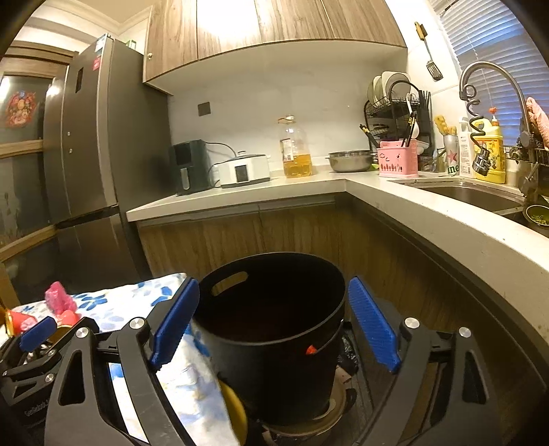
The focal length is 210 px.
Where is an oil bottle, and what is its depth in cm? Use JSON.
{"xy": [296, 157], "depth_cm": 104.8}
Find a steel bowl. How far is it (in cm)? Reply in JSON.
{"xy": [351, 160], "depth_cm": 101.5}
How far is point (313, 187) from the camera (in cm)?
75.1
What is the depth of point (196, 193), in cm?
105.5
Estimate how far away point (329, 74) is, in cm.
109.1
